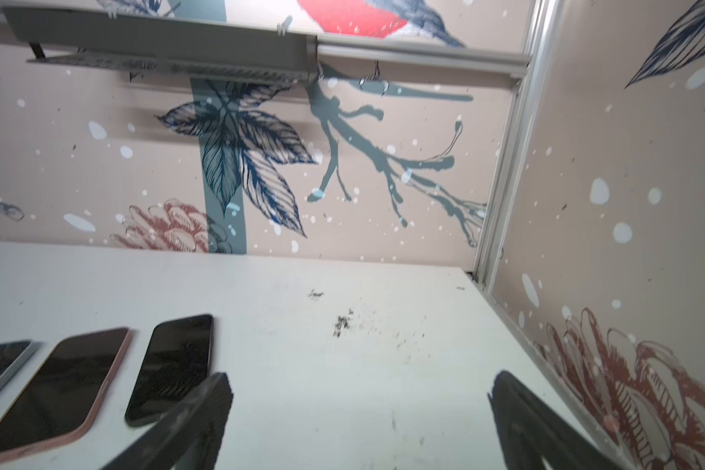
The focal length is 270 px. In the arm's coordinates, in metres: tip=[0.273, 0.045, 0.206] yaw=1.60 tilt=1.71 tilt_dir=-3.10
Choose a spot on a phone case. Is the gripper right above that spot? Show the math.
Phone case: at (48, 444)
Where the gripper would land: below the image
Gap right in the image ~ -0.265 m
Gap up in the image ~ 0.100 m
Image right, in the arm's axes = (cos(yaw), sin(yaw)) = (cos(1.60), sin(1.60)) = (-0.029, 1.000)
Image up, in the arm's axes = (-sin(yaw), cos(yaw)) = (-1.000, -0.029)
Move = gap right * image right + gap up * image up = -0.265 * (-0.029, 1.000) + 0.100 * (-1.000, -0.029) = (-0.092, -0.268) m
Target = tip + move = (0.273, 0.045) + (-0.092, -0.268) = (0.181, -0.223) m
Distance to move = sqrt((-0.092)**2 + (-0.268)**2) = 0.283 m
Lined up (within 0.02 m)? 0.283 >= 0.02, so no
